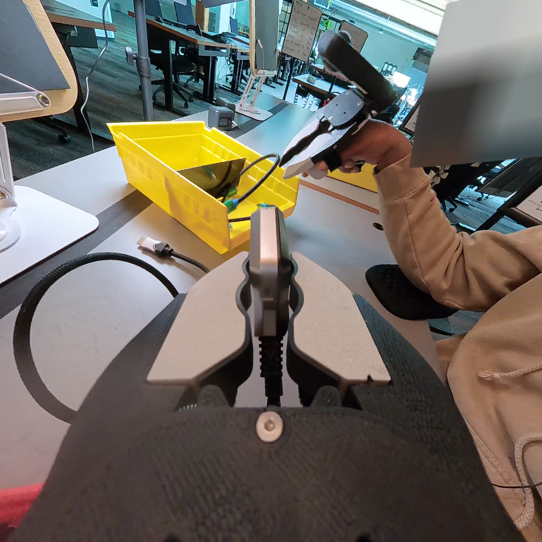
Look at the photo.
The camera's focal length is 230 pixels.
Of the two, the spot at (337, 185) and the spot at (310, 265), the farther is the spot at (337, 185).
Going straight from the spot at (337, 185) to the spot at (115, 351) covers 71.7 cm.
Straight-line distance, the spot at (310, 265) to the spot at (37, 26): 41.8 cm.
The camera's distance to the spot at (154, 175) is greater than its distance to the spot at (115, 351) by 13.2 cm.
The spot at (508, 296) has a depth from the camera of 32.9 cm.
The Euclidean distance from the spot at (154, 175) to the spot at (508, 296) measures 57.7 cm.
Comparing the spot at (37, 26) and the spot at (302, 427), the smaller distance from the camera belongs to the spot at (302, 427).
